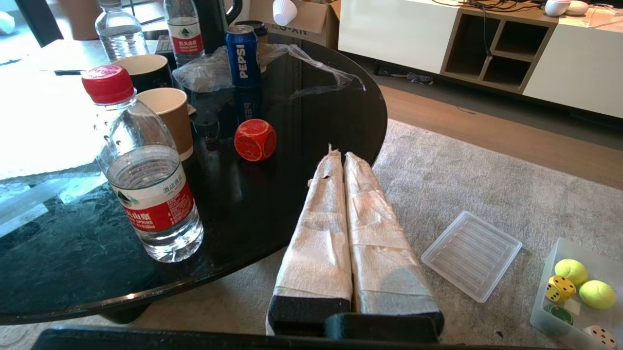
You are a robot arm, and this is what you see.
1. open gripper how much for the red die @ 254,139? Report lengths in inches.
Approximately 2.5 inches.
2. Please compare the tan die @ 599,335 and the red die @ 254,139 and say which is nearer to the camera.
The red die is closer to the camera.
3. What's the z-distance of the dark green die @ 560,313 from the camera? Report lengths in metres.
Approximately 0.743 metres.
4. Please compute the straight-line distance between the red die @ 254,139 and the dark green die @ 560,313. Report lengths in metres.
The distance is about 0.824 metres.
